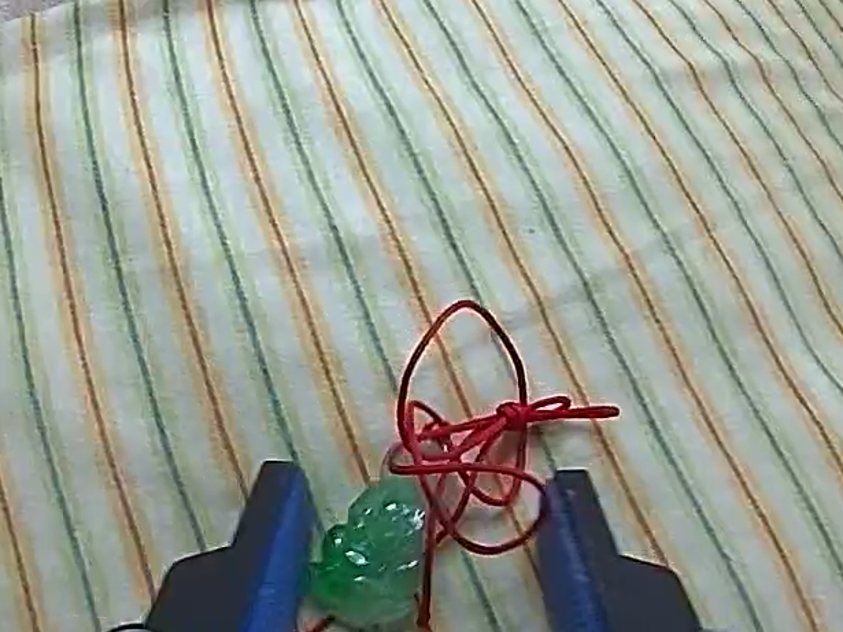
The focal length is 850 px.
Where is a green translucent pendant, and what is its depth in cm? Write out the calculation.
Location: (363, 577)
Opposite edges: (321, 547), (422, 558)
Size in pixels = sqrt((422 - 321)^2 + (558 - 547)^2) = 102 px
True size ≈ 1.4 cm
Distance = focal length * true size / size in pixels = 850 * 1.4 / 102 = 11.7 cm
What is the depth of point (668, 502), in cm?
12.6
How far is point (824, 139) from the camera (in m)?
0.169
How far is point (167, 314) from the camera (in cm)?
13.3
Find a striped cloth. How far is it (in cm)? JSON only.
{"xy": [791, 169], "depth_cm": 16.5}
